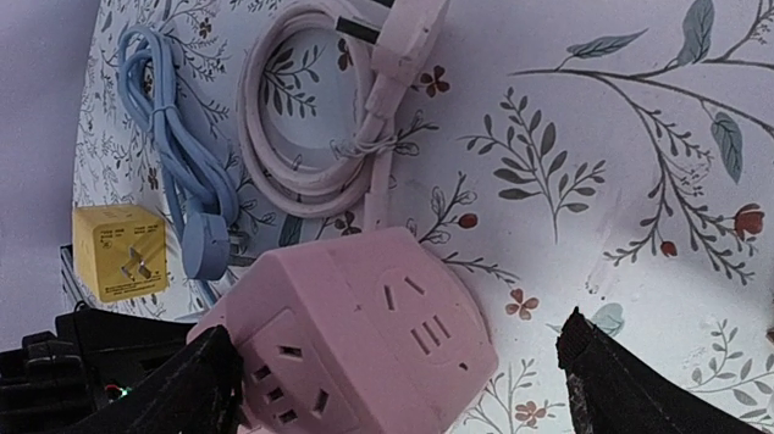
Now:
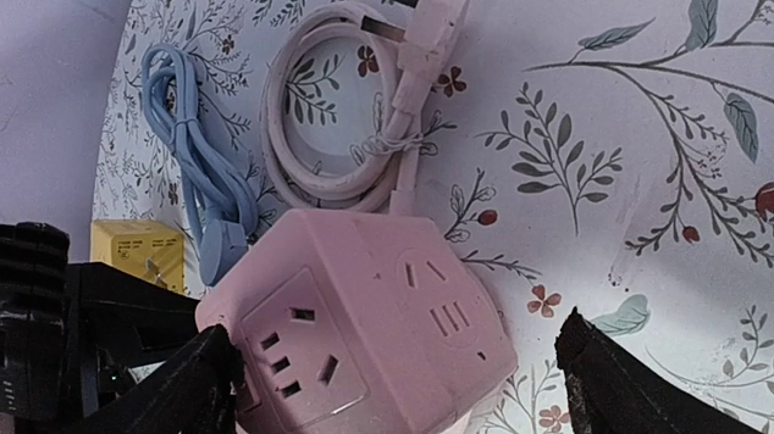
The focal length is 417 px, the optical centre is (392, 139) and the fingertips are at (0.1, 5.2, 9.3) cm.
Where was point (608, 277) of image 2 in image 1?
[585, 285]
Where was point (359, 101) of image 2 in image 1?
[339, 95]
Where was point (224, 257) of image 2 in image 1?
[206, 252]
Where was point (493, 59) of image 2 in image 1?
[478, 60]
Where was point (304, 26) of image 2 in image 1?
[281, 17]
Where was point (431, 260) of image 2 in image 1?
[409, 275]
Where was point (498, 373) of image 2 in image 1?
[480, 380]
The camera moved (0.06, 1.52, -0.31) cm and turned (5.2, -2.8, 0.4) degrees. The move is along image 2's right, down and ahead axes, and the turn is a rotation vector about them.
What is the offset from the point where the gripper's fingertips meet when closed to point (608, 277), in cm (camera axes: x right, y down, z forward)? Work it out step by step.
In image 1: (585, 285)
Lens distortion: significant, but it mostly cancels in the depth
Without the rotation = (585, 285) rotated by (-5.2, 2.8, -0.4) degrees = (619, 332)
Shift in y = 332 − 277 = 55 px
Pixels from centre = 332 − 139 = 193 px
Depth = (focal length × move down − pixels from centre × move ahead) / shift = (417 × 1.52 − 193 × (-0.31)) / 55 = (633.84 − (-59.83)) / 55 = 693.67 / 55 = 12.6 cm
Right of the camera ≈ 7.5 cm
Down from the camera ≈ 4.8 cm
From the fingertips = (right, down, depth) − fingertips = (7.5, 4.8, 12.6) − (0.1, 5.2, 9.3) = (7.4, -0.4, 3.3) cm
Between the fingers? no
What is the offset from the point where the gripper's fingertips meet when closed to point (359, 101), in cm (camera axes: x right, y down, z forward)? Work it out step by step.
In image 1: (339, 95)
Lens distortion: small
Without the rotation = (339, 95) rotated by (-5.2, 2.8, -0.4) degrees = (360, 133)
Shift in y = 133 − 101 = 32 px
Pixels from centre = 133 − 139 = -6 px
Depth = (focal length × move down − pixels from centre × move ahead) / shift = (417 × 1.52 − (-6) × (-0.31)) / 32 = (633.84 − 1.86) / 32 = 631.98 / 32 = 19.7 cm
Right of the camera = (x − centre x) × depth / focal length = (359 − 392) × 19.7 / 417 = -1.6 cm
Down from the camera = (y − centre y) × depth / focal length = (101 − 139) × 19.7 / 417 = -1.8 cm
From the fingertips = (right, down, depth) − fingertips = (-1.6, -1.8, 19.7) − (0.1, 5.2, 9.3) = (-1.7, -7.0, 10.4) cm
Between the fingers? no
